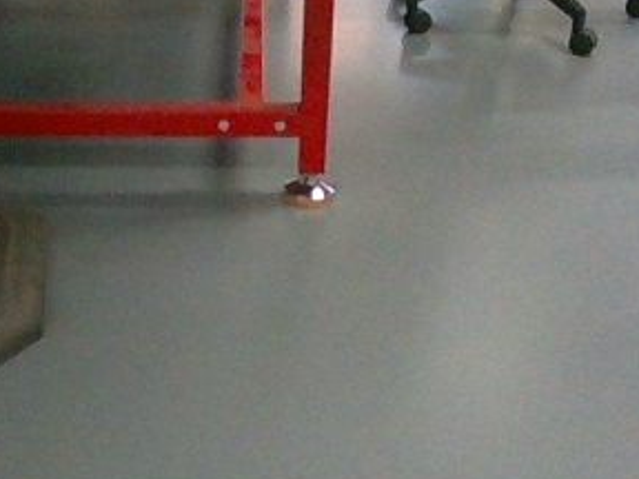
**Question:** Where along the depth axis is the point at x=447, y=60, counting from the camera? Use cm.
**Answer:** 197.4

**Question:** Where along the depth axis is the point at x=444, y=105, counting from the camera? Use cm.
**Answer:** 175.1

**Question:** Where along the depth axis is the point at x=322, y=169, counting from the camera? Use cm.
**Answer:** 136.6

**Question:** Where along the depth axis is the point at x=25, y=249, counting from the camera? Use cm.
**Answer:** 116.8

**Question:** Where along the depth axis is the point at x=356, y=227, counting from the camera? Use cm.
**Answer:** 132.2

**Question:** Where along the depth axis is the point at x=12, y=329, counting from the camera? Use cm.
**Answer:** 102.7

